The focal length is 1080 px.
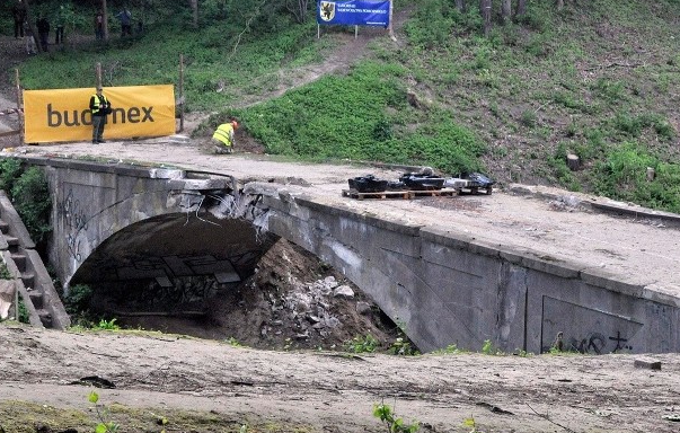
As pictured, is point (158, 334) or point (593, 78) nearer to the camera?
point (158, 334)

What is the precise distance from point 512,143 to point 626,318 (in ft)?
68.8

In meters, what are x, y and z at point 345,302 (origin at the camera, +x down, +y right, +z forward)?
(2.10, 0.14, 26.27)

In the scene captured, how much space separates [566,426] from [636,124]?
29922 millimetres

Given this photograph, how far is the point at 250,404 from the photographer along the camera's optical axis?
21.5 ft

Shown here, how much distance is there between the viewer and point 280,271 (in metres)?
28.2

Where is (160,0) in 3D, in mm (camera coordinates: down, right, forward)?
(-8858, -7351, 44876)

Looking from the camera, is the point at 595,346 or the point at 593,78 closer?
the point at 595,346

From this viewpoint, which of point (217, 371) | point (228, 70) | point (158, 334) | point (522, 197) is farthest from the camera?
point (228, 70)

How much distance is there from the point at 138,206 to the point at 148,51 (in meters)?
18.4

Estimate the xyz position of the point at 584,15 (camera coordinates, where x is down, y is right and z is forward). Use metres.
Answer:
(-7.87, 9.57, 42.13)

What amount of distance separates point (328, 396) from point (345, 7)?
101ft

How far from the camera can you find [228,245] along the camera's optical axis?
26.1 metres

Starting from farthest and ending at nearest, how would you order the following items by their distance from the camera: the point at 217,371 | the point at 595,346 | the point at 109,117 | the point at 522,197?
1. the point at 109,117
2. the point at 522,197
3. the point at 595,346
4. the point at 217,371

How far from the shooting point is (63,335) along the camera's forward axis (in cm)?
948

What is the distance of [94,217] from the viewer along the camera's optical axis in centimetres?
2469

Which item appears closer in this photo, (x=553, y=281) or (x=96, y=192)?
(x=553, y=281)

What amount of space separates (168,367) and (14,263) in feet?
55.8

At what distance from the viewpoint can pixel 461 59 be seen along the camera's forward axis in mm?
37332

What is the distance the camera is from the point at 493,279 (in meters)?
14.8

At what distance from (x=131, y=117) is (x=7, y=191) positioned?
4334 millimetres

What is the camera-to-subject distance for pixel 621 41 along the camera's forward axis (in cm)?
4117

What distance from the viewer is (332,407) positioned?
6.76m
